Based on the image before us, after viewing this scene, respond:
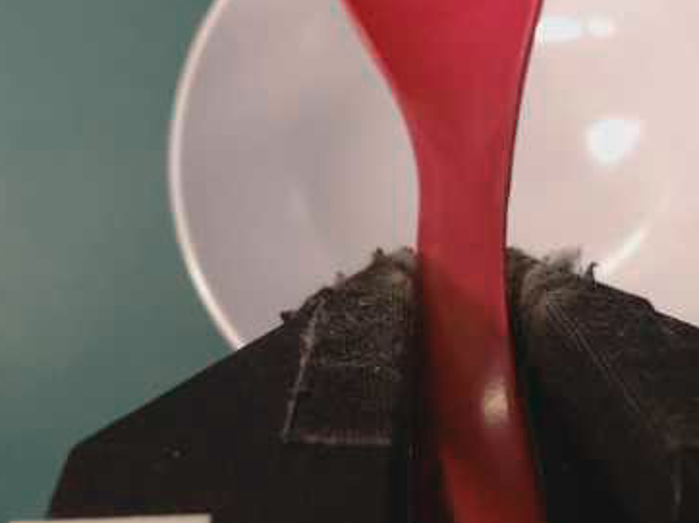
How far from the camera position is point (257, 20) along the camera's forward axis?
317 millimetres

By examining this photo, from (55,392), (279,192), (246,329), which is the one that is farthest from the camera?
(55,392)

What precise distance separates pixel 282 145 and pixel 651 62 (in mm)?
98

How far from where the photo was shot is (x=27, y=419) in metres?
0.37

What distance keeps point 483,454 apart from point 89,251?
10.24 inches

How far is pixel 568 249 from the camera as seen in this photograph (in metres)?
0.33

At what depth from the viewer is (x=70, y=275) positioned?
1.242ft

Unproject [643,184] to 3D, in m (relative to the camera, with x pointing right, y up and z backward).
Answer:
(0.077, 0.020, -0.326)

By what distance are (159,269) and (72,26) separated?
0.286 feet

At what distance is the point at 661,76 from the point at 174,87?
148mm

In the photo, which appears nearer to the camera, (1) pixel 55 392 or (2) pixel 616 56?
(2) pixel 616 56

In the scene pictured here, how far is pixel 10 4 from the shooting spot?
405mm

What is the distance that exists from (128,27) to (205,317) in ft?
0.32

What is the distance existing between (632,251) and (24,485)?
0.19 metres

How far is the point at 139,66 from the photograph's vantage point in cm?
38.8

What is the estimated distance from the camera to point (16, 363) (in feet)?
1.24

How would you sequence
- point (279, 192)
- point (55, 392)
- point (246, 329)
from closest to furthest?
point (246, 329) < point (279, 192) < point (55, 392)

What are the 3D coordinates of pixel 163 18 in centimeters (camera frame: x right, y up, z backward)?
(-5.8, 7.6, -39.0)

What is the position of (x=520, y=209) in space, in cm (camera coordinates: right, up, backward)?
(4.6, 1.4, -33.6)

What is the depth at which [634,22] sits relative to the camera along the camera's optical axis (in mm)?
321

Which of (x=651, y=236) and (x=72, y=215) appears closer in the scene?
(x=651, y=236)

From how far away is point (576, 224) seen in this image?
0.33 m
